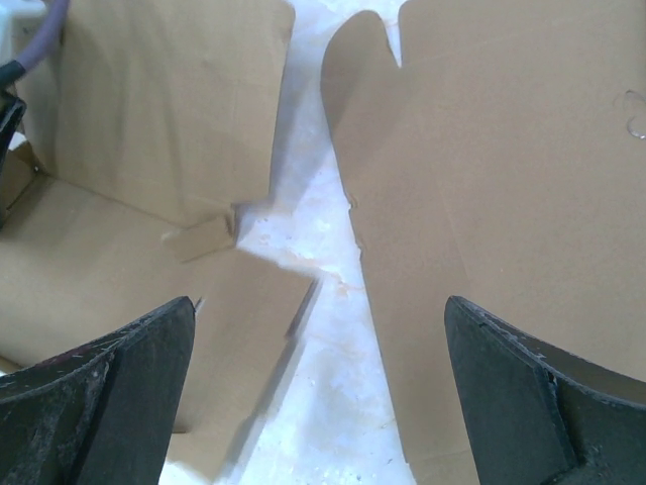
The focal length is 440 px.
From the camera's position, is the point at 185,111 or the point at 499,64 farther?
the point at 499,64

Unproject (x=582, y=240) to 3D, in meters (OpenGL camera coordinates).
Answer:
(0.149, 0.001, -0.246)

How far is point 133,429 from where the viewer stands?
102mm

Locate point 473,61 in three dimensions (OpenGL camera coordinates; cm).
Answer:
(10.8, 12.9, -30.8)

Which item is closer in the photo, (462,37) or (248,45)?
(248,45)

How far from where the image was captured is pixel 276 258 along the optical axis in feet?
0.934

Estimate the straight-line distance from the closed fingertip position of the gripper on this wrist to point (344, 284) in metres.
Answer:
0.120

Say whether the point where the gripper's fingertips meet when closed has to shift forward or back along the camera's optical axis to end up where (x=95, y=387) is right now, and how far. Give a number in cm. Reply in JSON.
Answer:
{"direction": "back", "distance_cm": 6.4}

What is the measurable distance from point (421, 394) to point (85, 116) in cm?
28.6

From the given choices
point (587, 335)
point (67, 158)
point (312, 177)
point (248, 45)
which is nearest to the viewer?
point (587, 335)

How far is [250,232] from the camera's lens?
29.6cm

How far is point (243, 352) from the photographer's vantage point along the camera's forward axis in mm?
266

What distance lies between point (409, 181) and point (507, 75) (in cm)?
10.5

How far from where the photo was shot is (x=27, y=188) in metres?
0.355

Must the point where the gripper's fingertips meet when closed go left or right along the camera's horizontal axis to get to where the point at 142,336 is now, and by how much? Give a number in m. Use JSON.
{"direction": "left", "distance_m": 0.043}

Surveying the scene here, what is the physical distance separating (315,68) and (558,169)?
0.190 meters

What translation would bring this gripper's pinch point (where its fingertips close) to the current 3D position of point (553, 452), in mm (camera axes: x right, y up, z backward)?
(43, -17, 71)

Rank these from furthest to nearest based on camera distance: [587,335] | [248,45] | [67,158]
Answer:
[67,158] → [248,45] → [587,335]

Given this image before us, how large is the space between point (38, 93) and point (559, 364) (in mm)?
361

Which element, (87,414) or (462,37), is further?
(462,37)

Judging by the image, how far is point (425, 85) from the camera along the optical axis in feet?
1.015

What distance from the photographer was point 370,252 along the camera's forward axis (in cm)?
27.1

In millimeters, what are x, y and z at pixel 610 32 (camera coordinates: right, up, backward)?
(197, 144, -293)

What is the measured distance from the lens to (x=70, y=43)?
0.281m

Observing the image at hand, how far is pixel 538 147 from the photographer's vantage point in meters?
0.273

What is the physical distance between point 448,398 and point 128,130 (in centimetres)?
26.1

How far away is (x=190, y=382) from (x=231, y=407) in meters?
0.032
